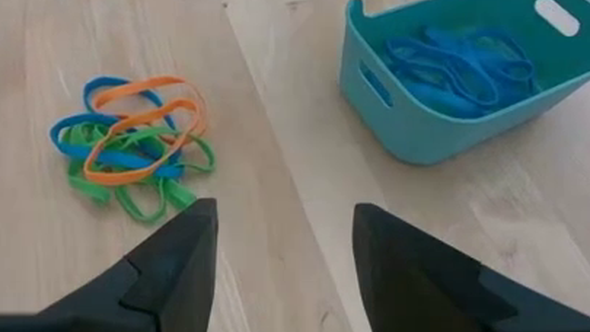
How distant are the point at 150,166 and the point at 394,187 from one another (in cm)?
13.8

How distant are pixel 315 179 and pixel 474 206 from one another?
92 millimetres

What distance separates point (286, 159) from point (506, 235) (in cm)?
12.9

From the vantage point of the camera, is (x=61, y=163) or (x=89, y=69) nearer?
(x=61, y=163)

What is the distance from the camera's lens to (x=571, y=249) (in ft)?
0.917

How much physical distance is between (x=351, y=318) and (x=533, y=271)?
0.105 meters

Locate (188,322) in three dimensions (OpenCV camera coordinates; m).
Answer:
(-0.017, 0.025, 0.076)

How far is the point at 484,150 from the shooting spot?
30.6 centimetres

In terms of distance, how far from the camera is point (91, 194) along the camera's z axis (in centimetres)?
23.9

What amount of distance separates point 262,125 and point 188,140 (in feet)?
0.161

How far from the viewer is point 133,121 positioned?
25.6cm

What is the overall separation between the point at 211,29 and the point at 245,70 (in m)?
0.044

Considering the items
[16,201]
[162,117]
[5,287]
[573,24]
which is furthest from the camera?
[573,24]

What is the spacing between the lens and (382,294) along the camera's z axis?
0.092 meters

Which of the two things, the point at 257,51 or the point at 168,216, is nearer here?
the point at 168,216

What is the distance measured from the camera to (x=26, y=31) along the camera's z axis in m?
0.297

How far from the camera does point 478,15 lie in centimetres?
34.5

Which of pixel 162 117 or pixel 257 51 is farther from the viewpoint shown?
pixel 257 51

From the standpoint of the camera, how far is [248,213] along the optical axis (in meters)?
0.257

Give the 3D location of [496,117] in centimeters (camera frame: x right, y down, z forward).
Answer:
(9.7, -2.4, 24.0)

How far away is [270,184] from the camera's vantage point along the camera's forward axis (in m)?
0.269

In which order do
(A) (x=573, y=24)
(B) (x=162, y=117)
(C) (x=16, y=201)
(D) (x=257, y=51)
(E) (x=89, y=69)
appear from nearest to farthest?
(C) (x=16, y=201), (B) (x=162, y=117), (E) (x=89, y=69), (D) (x=257, y=51), (A) (x=573, y=24)

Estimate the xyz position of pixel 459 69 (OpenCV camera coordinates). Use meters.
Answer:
(0.105, -0.063, 0.314)
